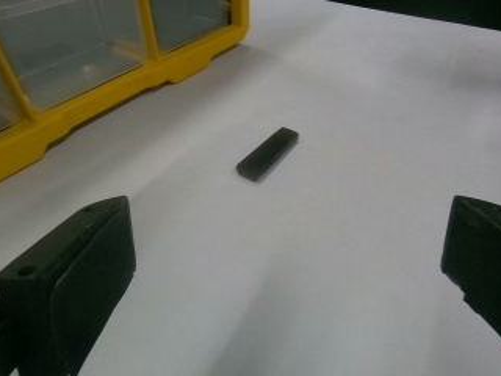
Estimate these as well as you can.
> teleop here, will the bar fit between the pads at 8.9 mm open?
No
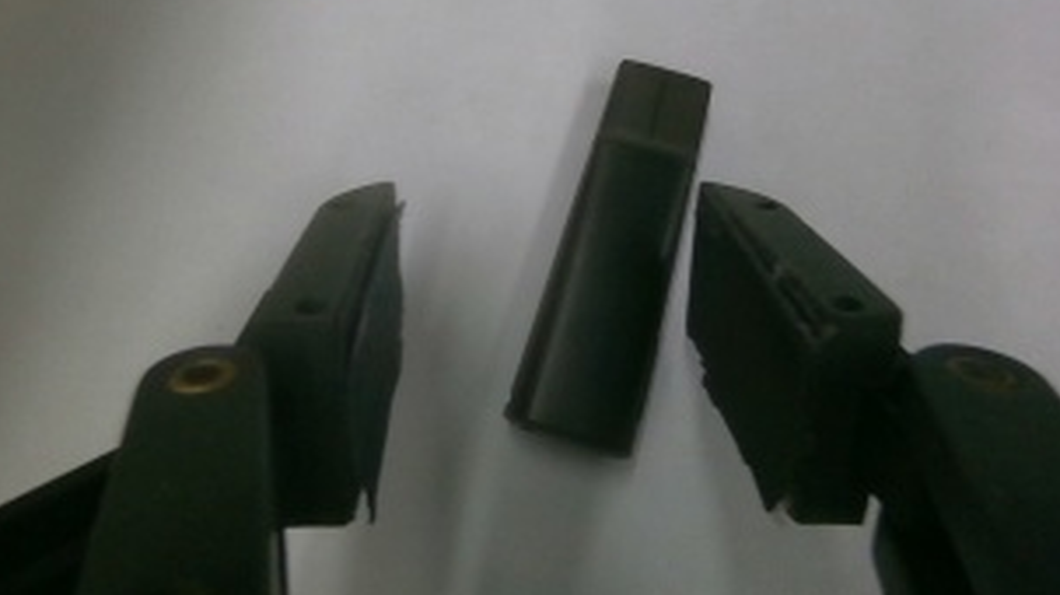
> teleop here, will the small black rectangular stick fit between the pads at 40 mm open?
Yes
